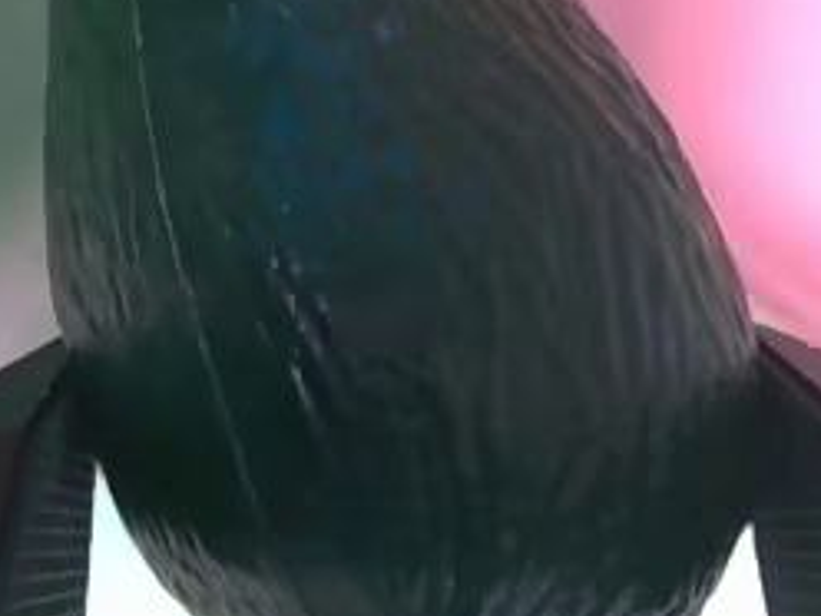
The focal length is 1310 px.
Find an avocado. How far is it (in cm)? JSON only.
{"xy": [402, 303], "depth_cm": 9.9}
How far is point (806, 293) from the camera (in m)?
0.22
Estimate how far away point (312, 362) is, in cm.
10.0
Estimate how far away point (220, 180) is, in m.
0.10
